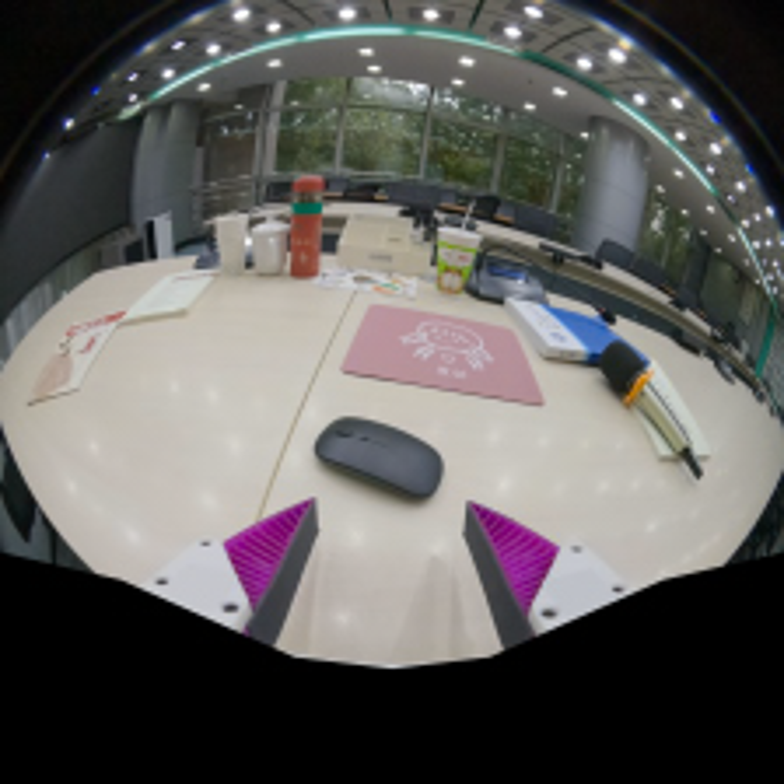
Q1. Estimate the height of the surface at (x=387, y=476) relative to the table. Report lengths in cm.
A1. Its height is 1.9 centimeters.

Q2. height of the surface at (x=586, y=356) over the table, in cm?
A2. Its height is 1.8 centimeters.

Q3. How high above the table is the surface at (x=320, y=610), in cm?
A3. It's 0.0 centimeters up.

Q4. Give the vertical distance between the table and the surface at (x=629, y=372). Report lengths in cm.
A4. It's 5.2 centimeters up.

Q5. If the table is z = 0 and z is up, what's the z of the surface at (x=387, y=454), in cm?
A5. It's 2.0 centimeters up.

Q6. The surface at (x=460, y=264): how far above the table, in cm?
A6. It's 7.4 centimeters up.

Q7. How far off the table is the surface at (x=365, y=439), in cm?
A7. It's 2.0 centimeters up.

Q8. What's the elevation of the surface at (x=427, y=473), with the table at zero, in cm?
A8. Its height is 1.6 centimeters.

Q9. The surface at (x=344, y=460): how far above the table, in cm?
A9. It's 1.9 centimeters up.

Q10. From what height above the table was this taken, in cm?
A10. It's 21.8 centimeters up.

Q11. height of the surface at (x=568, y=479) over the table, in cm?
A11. Its height is 0.0 centimeters.

